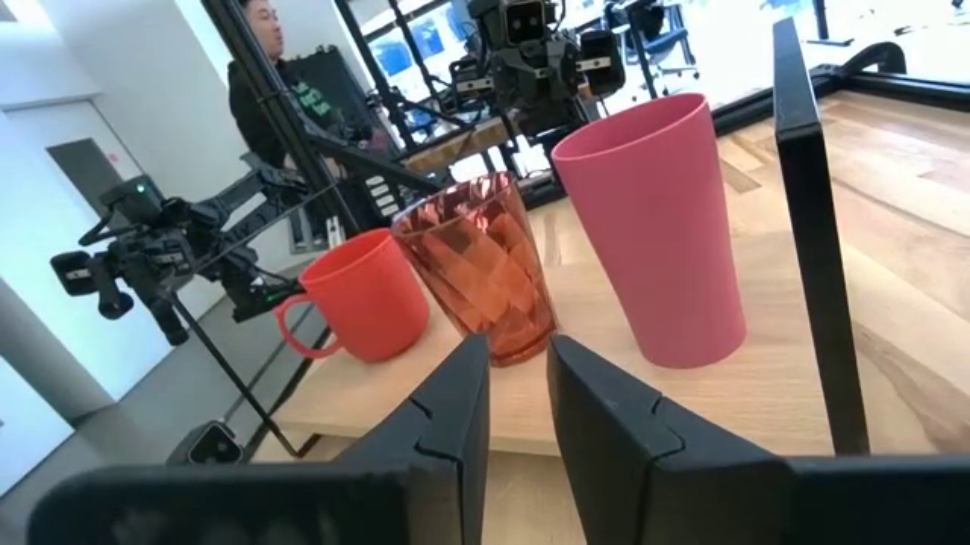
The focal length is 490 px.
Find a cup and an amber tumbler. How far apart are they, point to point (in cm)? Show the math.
Cup: at (358, 282), depth ≈ 39.0 cm
Amber tumbler: at (463, 233), depth ≈ 29.4 cm
Offset in the image plane ≈ 9.2 cm
Depth offset = 39.0 - 29.4 = 9.6 cm
Total distance = √(offset in the image plane² + depth offset²) = √(9.2² + 9.6²) = 13.3 cm
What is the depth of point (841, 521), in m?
0.04
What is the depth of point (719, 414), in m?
0.24
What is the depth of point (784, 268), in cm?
31.3
